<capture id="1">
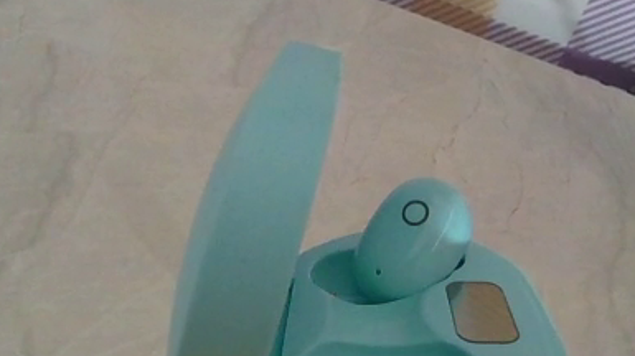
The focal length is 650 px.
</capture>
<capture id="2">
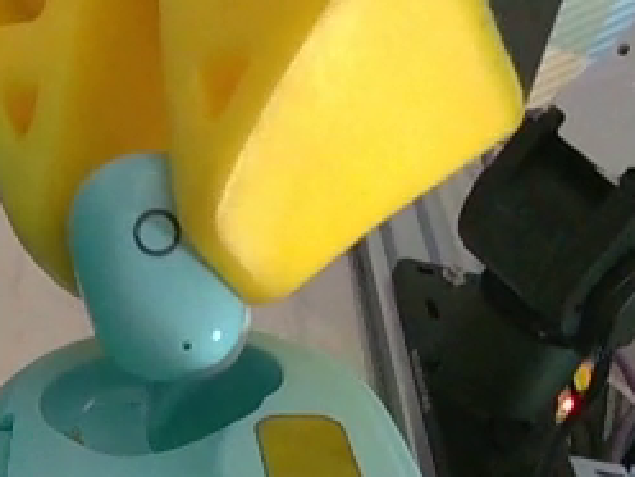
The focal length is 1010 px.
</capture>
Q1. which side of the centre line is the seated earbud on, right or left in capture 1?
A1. Right.

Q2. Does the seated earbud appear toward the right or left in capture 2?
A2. Left.

